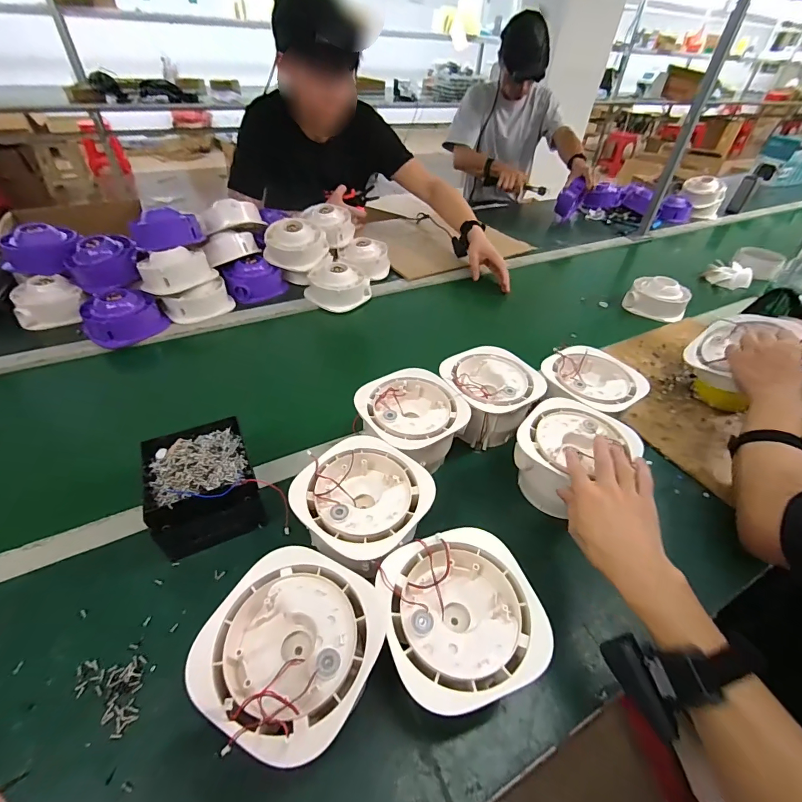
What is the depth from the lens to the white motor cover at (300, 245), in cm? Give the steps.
Edge pixels: (263, 250), (329, 250)
Physical size parallel to the image plane ≈ 15.4 cm
Size in pixels = 329 - 263 = 66 px
Focal length ≈ 400 px
Distance from the camera = focal length × physical size / size in pixels = 400 × 15.4 / 66 = 93.3 cm
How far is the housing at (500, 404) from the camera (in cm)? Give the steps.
Edge pixels: (475, 347), (505, 443)
Physical size parallel to the image plane ≈ 15.8 cm
Size in pixels = √((505 - 475)² + (443 - 347)²) = 101 px
Distance from the camera = focal length × physical size / size in pixels = 400 × 15.8 / 101 = 62.6 cm
